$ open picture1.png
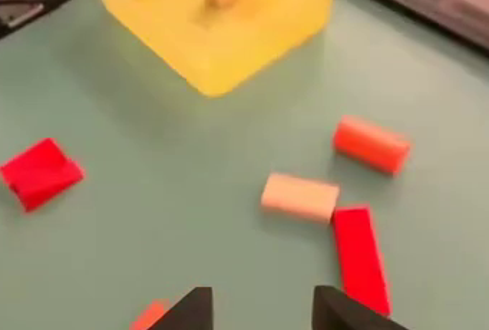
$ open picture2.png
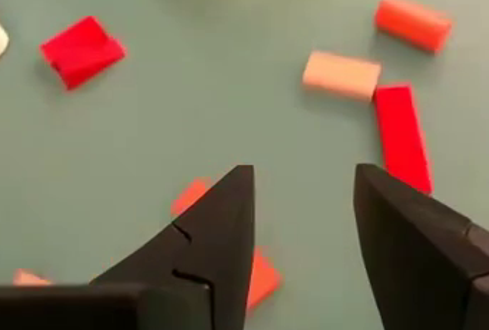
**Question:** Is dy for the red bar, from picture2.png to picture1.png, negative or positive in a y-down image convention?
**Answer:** positive

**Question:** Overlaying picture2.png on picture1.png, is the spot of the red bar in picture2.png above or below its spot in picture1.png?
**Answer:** above

